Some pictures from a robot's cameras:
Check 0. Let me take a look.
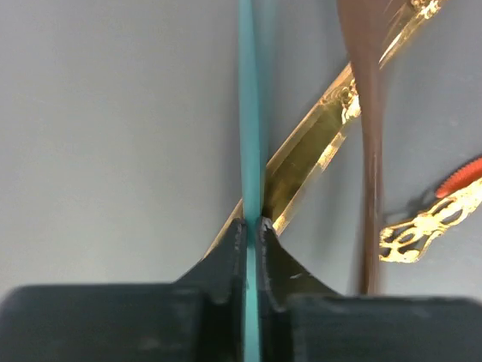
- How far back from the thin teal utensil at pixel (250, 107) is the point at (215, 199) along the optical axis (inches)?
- 0.8 inches
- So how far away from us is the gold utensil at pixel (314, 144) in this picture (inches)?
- 5.1 inches
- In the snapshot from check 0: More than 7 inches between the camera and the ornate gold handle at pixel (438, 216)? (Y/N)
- N
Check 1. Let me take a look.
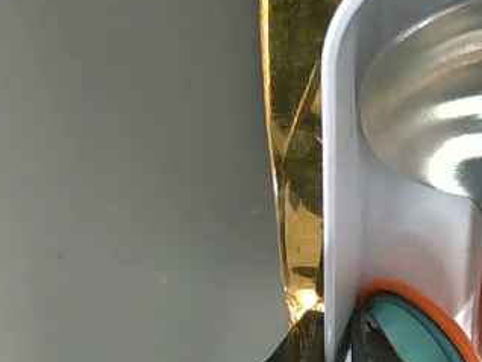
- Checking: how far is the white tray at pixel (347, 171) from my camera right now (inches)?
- 4.8 inches
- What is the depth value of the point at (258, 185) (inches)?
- 5.5 inches
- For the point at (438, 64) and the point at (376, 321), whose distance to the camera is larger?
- the point at (376, 321)
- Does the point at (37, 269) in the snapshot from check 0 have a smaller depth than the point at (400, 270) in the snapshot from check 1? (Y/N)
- N
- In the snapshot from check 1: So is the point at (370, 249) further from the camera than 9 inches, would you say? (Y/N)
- N
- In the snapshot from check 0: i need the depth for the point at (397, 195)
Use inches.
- 5.1 inches
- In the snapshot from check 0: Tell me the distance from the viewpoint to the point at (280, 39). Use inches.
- 4.7 inches
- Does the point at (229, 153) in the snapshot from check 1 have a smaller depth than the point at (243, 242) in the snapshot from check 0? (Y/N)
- N
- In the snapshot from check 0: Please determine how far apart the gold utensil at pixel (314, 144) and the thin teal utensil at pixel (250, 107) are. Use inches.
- 1.2 inches
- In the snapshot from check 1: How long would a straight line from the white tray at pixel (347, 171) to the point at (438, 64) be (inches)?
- 1.1 inches
